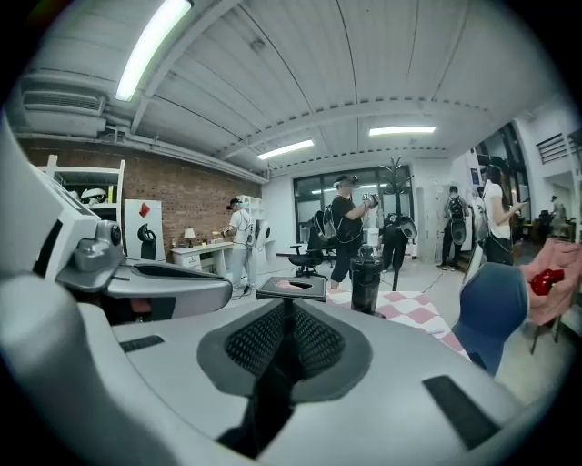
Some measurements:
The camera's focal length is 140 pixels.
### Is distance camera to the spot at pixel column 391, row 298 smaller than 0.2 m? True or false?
false

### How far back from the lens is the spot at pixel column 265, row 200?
Its depth is about 4.537 m.

